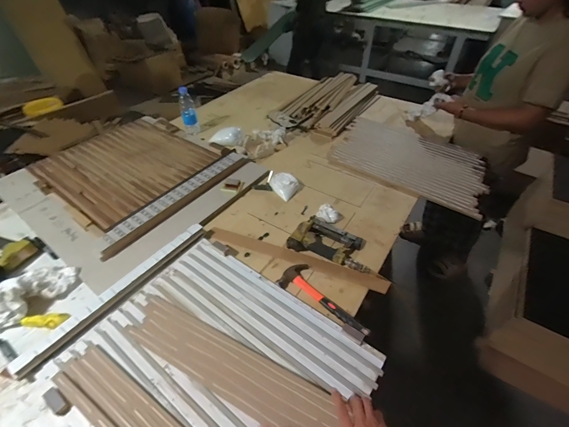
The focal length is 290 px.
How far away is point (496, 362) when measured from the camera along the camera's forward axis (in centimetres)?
128.9

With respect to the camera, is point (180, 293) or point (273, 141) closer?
point (180, 293)

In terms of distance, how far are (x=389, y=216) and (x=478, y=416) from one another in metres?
1.04

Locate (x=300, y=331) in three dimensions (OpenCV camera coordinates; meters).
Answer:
(0.037, 0.277, 0.678)

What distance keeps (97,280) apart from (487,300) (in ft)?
5.82

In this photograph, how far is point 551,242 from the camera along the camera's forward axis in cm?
143.6

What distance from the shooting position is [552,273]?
1436 mm

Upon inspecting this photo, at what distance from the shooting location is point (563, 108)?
201.4cm

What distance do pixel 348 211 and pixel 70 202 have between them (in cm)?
94.6

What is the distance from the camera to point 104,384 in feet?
1.93

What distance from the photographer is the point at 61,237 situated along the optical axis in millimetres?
901

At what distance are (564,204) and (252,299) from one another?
1.62 metres

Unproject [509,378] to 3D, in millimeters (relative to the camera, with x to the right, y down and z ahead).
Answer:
(972, 711, 1250)

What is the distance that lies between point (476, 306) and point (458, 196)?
0.84 m

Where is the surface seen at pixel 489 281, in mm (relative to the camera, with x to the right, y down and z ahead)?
(1118, 372, 1577)

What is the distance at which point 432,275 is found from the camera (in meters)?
1.71

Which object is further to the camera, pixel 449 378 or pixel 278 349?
pixel 449 378

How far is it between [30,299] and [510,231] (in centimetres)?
209.3

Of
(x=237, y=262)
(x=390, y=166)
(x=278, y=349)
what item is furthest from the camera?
(x=390, y=166)

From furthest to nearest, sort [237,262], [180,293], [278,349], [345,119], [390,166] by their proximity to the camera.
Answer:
[345,119], [390,166], [237,262], [180,293], [278,349]

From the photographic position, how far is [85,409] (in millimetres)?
557

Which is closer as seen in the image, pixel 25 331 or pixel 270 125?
pixel 25 331

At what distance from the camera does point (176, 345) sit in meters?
0.64
